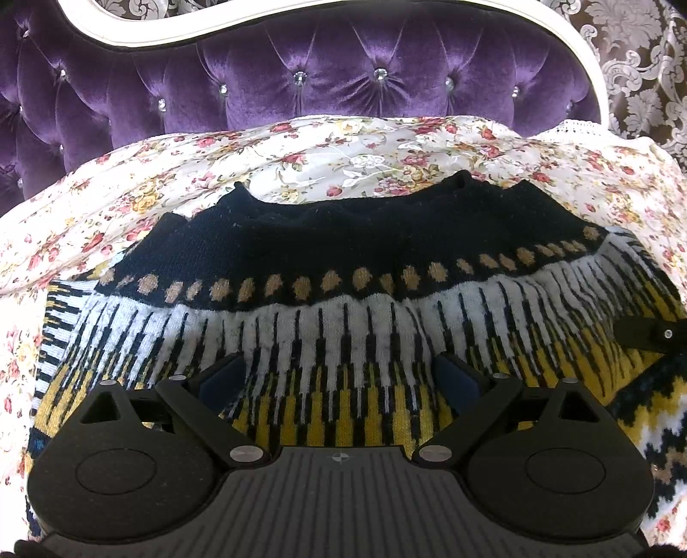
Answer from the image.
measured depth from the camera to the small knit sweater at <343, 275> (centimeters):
15.0
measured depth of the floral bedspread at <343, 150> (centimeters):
27.2
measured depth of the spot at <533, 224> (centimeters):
17.5
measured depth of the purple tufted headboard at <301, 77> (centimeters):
31.0
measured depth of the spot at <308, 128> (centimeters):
28.6
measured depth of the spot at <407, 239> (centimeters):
16.5
